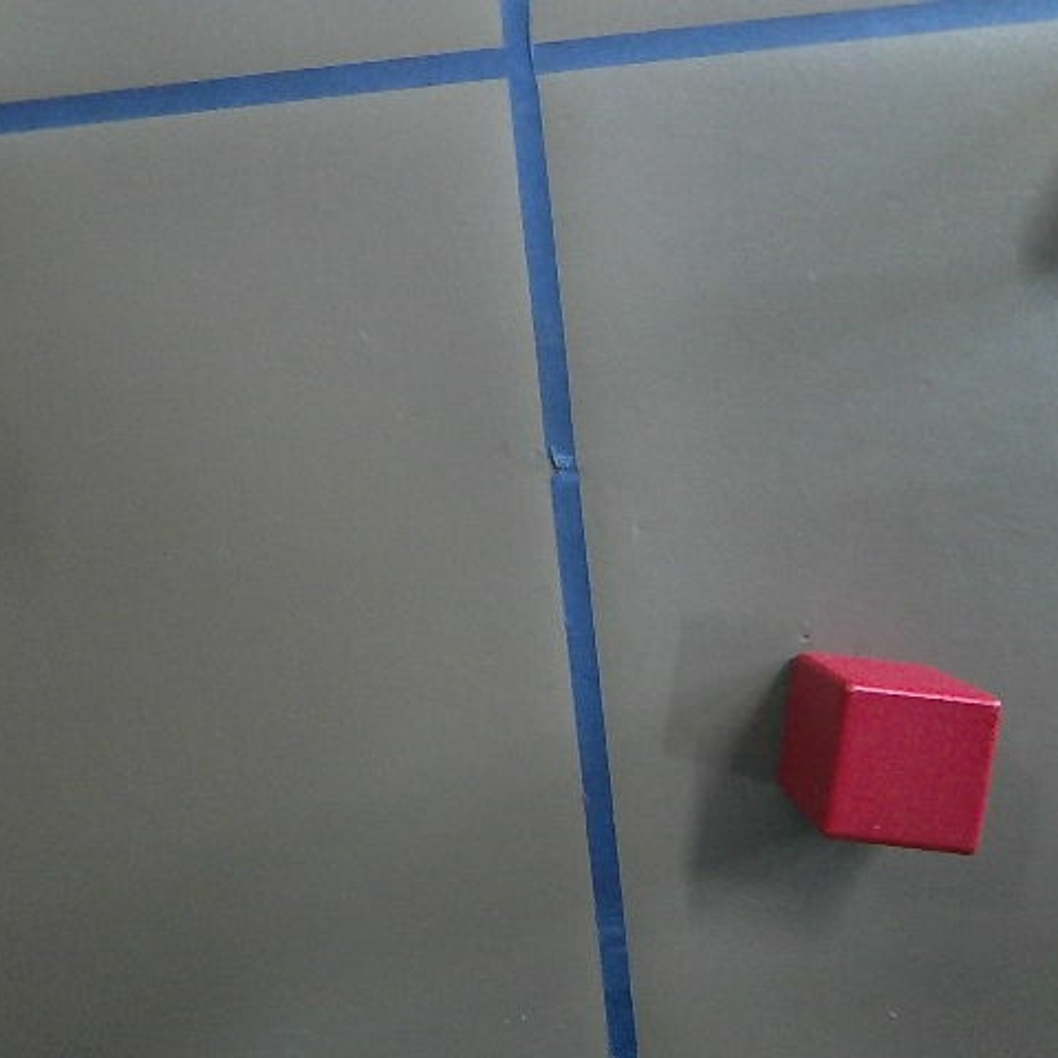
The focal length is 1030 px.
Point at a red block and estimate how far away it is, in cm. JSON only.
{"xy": [889, 739], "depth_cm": 30.6}
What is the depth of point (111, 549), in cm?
34.8
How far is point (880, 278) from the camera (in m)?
0.345
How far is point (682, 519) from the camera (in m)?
0.350
